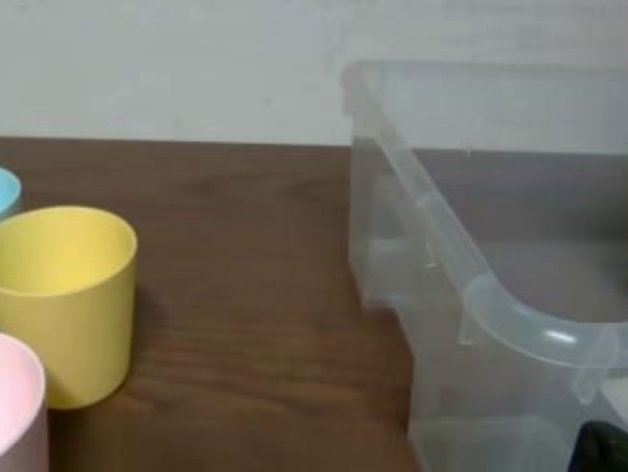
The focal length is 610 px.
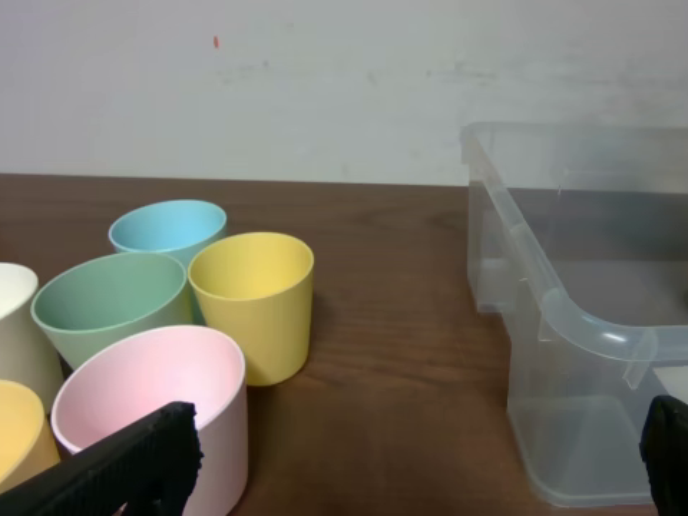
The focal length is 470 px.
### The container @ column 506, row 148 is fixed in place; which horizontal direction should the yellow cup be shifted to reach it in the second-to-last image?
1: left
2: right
2

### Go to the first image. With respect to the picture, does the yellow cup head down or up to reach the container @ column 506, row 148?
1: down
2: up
2

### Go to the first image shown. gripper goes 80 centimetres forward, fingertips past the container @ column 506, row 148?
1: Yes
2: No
1

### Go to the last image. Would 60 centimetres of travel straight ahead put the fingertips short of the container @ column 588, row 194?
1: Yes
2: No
2

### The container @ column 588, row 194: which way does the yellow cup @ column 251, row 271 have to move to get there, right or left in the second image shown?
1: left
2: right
2

